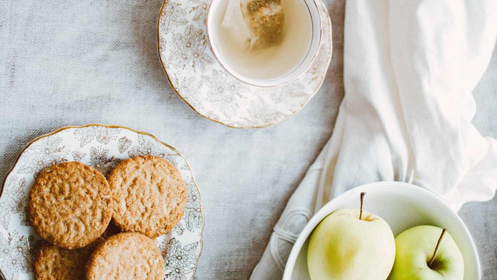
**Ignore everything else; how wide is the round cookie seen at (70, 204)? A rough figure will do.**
My estimate is 7 cm.

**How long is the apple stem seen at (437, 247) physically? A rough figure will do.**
Somewhere around 3 cm.

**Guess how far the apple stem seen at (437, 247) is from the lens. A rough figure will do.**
The depth is 44 cm.

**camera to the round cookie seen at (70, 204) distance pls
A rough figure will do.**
Its depth is about 44 cm.

